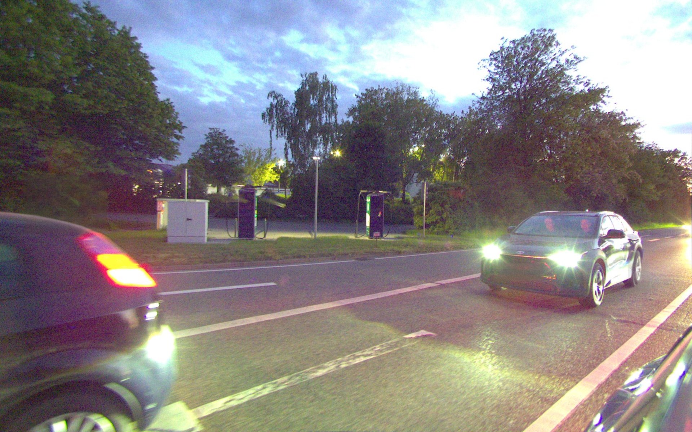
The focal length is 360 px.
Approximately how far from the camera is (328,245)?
14275mm

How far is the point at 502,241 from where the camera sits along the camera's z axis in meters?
6.76

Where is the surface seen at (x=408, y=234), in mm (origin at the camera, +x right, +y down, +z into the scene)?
(4087, 1350, 21690)

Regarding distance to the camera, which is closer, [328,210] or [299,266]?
[299,266]

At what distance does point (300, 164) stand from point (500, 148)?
18.1m

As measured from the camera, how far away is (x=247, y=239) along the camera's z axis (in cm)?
1484

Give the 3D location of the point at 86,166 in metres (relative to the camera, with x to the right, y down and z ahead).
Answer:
(-12.42, -2.15, 17.41)

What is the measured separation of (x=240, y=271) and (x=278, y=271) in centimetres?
92

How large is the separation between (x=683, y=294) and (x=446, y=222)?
1605 cm

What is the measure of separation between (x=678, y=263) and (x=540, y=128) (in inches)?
924

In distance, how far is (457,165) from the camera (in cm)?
5448

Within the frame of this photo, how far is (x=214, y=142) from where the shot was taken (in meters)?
44.6

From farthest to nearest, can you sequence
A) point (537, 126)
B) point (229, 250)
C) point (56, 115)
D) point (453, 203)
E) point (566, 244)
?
point (537, 126), point (453, 203), point (56, 115), point (229, 250), point (566, 244)

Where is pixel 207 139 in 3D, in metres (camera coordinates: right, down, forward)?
(-17.24, -9.02, 45.97)

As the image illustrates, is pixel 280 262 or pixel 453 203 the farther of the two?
pixel 453 203

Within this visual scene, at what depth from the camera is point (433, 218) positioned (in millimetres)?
22470

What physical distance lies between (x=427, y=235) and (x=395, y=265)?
419 inches

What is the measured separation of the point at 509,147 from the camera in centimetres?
3490

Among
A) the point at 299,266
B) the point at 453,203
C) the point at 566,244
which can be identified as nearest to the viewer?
the point at 566,244

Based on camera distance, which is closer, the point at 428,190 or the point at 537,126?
the point at 428,190

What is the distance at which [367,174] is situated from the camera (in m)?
37.5

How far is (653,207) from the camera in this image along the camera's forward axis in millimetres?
64821

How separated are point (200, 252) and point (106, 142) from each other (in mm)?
14349
